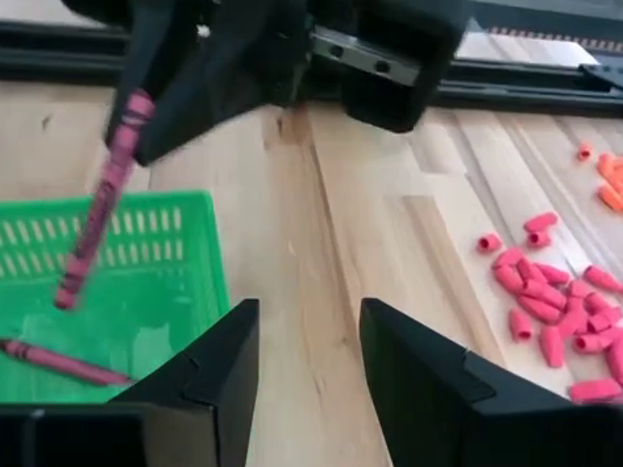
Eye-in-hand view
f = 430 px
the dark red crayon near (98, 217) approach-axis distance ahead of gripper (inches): 1.8
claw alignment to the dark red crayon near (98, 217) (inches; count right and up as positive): [-2.9, +0.4]
